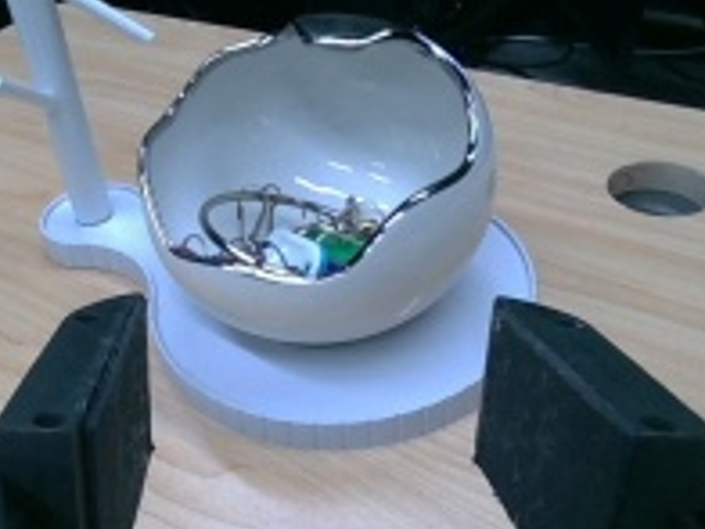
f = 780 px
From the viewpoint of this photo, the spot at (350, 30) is 0.302 m away.
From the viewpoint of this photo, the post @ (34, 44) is 0.341 m away.
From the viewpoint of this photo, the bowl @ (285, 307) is 0.271 m away.
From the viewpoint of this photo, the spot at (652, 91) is 1.792 m away.
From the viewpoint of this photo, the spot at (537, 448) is 0.090 m away.
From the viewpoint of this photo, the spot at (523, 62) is 1.925 m away.
